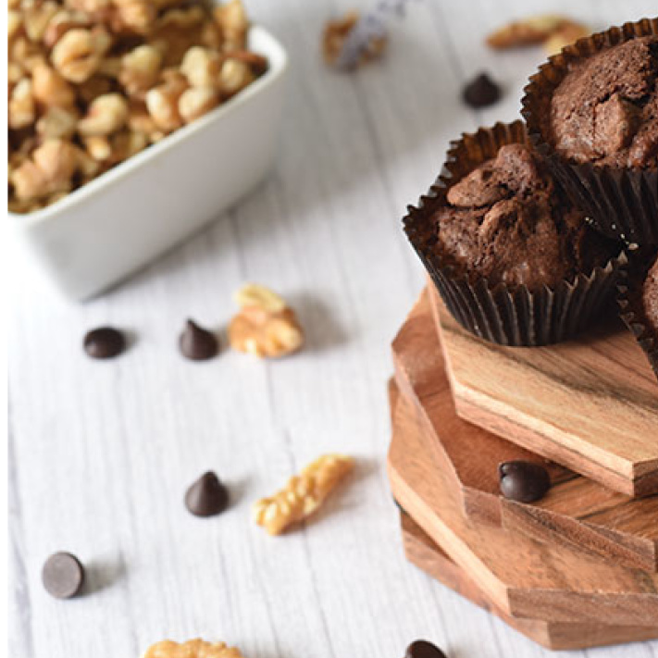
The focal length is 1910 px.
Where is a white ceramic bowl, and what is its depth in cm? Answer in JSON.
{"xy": [155, 177], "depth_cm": 48.4}
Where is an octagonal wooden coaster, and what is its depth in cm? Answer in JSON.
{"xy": [637, 415], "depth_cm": 39.3}
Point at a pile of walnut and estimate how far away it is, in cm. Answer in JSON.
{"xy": [109, 64], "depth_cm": 49.1}
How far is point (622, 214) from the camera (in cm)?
38.4
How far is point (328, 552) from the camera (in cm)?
45.3
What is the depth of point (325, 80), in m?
0.552
